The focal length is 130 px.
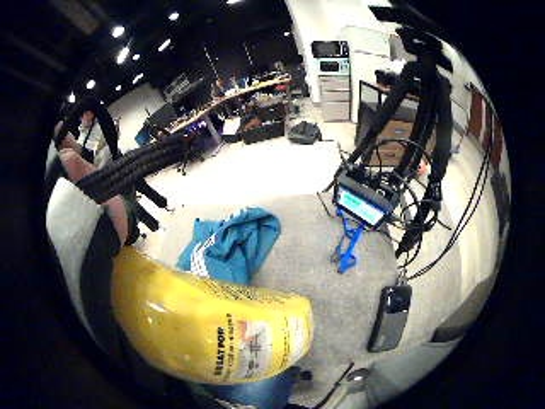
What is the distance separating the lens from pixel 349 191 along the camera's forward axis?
23.3cm

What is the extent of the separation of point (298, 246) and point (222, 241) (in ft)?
0.57

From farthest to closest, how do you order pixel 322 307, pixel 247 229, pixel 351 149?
pixel 351 149, pixel 247 229, pixel 322 307

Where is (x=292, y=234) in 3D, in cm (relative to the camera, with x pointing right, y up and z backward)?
(3.8, -9.2, -30.9)

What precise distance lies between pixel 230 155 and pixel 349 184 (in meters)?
1.84

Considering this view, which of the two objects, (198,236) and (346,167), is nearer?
(346,167)

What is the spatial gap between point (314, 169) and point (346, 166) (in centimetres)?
103.0

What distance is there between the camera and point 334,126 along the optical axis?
1.58 metres

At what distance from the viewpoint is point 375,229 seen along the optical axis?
0.809 feet

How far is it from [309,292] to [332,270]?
68mm

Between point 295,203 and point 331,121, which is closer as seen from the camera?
point 295,203

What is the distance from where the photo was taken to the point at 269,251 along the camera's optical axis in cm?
29.6

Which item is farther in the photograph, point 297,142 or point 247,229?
point 297,142

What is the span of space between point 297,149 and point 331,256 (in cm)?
140.2

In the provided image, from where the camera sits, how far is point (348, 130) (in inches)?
58.05

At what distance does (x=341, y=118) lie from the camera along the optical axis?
1609mm

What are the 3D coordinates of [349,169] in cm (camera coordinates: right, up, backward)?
(14.9, 5.6, -23.6)

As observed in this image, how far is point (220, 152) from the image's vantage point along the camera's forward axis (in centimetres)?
195.6

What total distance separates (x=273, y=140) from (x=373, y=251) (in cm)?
174.3

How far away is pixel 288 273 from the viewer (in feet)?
0.84

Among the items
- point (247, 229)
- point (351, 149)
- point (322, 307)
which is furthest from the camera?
point (351, 149)

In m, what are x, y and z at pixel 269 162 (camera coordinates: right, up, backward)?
(-0.076, 0.394, -1.447)

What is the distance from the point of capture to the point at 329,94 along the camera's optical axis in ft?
4.42
